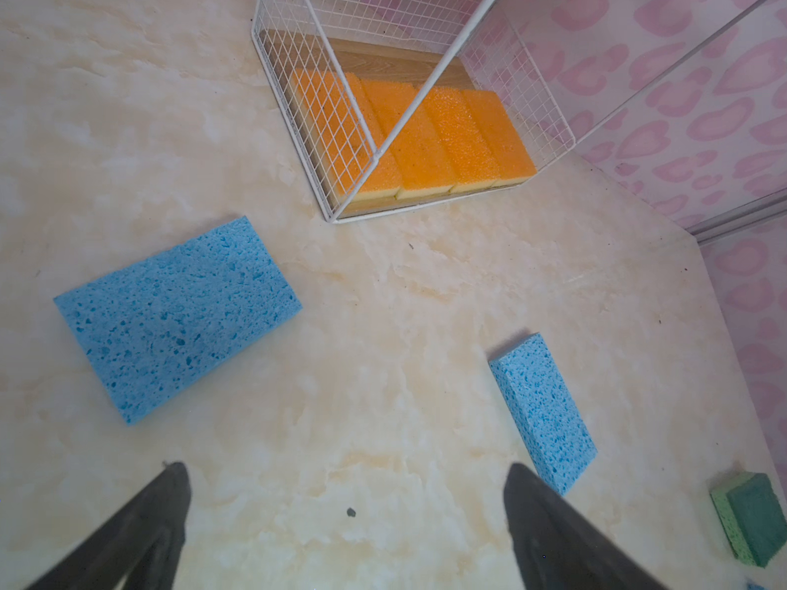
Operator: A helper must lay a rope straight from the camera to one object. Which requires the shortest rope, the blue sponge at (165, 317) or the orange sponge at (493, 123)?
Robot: the blue sponge
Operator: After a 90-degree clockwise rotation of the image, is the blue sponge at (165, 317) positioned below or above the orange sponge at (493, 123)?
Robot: above
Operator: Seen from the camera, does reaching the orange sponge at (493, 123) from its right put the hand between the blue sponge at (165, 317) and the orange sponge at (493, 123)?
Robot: no
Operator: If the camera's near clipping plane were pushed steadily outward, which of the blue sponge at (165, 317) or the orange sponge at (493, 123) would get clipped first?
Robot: the blue sponge
